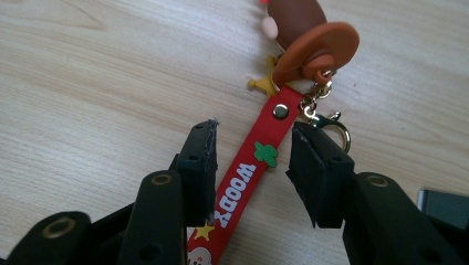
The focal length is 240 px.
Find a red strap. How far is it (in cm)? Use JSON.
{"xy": [260, 149], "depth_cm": 12.1}
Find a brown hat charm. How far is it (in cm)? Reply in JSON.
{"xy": [315, 44], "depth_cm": 10.1}
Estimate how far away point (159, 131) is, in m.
0.13
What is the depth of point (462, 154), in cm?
12.9
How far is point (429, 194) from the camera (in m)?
0.13
